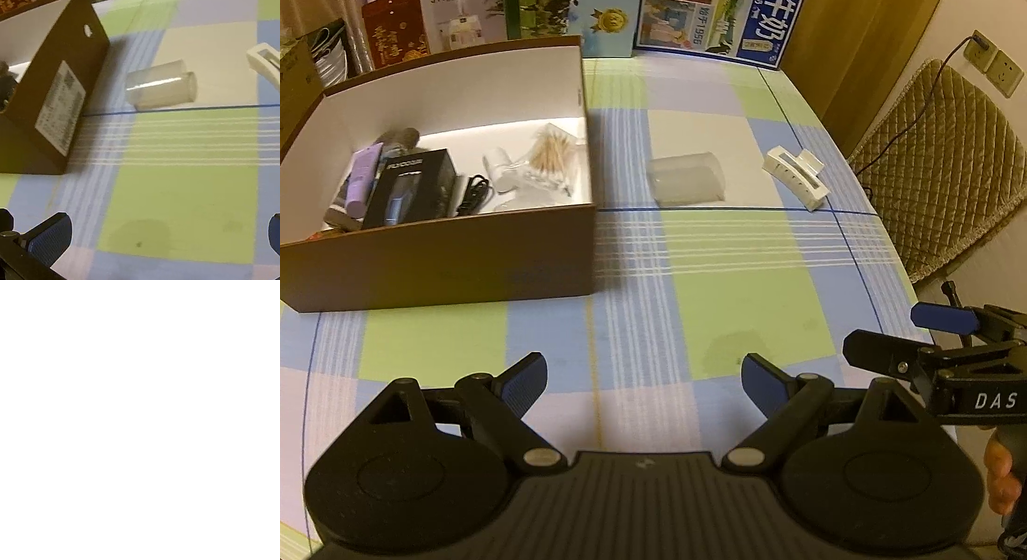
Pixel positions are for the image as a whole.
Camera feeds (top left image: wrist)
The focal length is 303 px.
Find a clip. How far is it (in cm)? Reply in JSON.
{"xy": [278, 71], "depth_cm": 31.4}
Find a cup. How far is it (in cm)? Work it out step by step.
Location: (161, 88)
Opposite edges: (125, 93), (196, 78)
Span in pixels = √((196 - 125)² + (93 - 78)²) = 73 px
True span ≈ 9.1 cm
Depth = focal length × true span / span in pixels = 303 × 9.1 / 73 = 37.8 cm
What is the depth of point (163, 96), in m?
0.360
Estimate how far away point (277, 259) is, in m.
0.229
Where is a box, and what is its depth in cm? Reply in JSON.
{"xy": [9, 130], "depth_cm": 27.4}
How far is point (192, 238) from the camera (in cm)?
26.1
